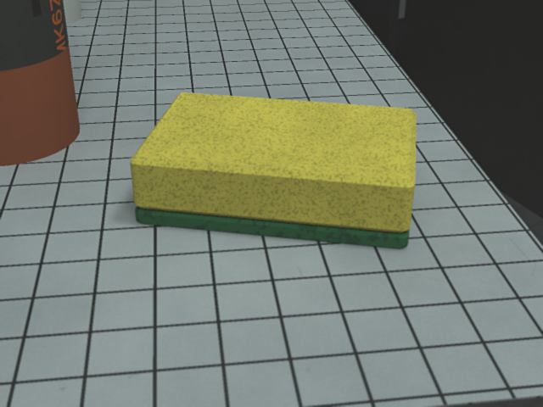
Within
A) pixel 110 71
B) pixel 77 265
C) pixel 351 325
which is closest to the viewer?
pixel 351 325

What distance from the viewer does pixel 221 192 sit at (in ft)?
0.841

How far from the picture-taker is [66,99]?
0.317 m

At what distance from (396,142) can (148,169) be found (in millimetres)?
87

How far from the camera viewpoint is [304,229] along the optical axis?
258mm

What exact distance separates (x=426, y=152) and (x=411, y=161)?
0.220ft

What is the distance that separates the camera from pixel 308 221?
256mm

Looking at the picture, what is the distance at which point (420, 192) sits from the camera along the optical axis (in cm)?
29.0

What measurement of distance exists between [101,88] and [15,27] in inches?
3.83

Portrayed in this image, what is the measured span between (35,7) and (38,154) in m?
0.060

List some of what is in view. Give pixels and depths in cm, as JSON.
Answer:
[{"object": "sponge", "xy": [279, 170], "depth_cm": 25.0}]

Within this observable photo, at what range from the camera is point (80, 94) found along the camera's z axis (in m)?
0.374

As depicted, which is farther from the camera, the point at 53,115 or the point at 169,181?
the point at 53,115

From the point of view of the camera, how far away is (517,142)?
2.220 meters

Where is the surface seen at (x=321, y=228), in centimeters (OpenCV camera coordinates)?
(1.7, 0.9, 25.7)

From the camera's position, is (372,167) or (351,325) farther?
(372,167)

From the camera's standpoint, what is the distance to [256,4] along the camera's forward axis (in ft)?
1.684

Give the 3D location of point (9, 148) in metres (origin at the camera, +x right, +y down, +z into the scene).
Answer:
(-0.105, -0.022, 0.305)
